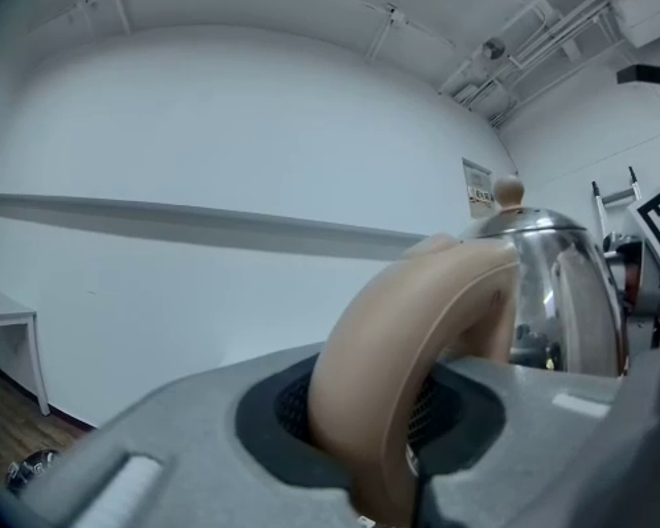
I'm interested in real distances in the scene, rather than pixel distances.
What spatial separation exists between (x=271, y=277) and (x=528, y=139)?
267.3 centimetres

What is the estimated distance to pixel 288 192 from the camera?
0.934 m

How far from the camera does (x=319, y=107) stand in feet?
3.332

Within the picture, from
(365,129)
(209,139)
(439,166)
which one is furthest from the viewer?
(439,166)

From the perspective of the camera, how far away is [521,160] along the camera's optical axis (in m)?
1.332

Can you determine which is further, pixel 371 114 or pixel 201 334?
pixel 371 114

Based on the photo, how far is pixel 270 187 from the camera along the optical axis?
0.916 m

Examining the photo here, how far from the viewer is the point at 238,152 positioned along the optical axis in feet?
2.929

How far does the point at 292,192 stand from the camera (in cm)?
93.8

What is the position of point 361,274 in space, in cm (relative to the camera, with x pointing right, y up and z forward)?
(18.2, -6.3, 114.9)

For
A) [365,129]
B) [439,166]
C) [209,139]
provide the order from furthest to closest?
[439,166] → [365,129] → [209,139]

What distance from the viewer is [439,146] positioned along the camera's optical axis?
1.213 metres

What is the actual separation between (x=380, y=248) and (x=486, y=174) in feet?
4.254

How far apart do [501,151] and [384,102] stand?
1509 mm

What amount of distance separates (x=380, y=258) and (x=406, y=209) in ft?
1.106

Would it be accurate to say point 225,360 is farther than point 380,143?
No

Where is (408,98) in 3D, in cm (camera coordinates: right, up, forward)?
(57.4, 131.9, 119.6)

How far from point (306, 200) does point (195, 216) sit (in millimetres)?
602

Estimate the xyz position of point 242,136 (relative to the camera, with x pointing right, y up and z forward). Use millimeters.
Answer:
(-475, 641, 903)

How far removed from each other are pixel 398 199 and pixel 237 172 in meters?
0.874

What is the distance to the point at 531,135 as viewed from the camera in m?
1.157

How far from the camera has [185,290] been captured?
3.089 feet

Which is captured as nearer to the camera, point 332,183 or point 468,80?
point 332,183
